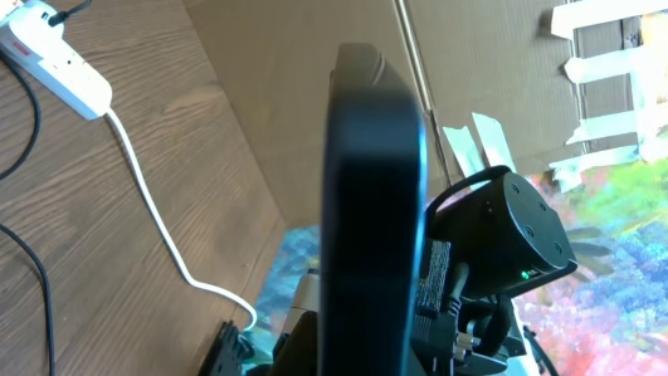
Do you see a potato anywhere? No.
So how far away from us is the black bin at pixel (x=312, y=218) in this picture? Not in this picture.
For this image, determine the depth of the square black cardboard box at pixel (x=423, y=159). Not in the image.
